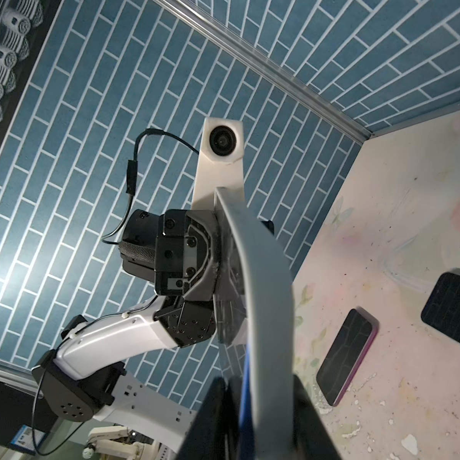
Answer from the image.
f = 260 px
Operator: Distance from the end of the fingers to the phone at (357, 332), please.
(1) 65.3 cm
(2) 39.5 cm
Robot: 2
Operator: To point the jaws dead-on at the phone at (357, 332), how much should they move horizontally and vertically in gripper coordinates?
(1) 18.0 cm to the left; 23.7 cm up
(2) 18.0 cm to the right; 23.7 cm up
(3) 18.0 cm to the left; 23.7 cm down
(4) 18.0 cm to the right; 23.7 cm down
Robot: 4
